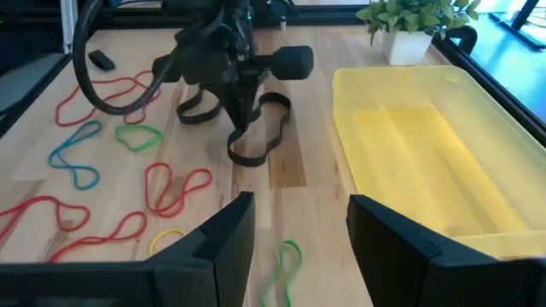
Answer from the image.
Q1. What distance along the pointing axis separates the jaws from the bin at [418, 153]? Tell me briefly.
A1. Around 9.5 inches forward.

Q2. how far left-right is the bin at [418, 153] relative to the hand
Tell me briefly.
A2. That's 6.7 inches to the right.

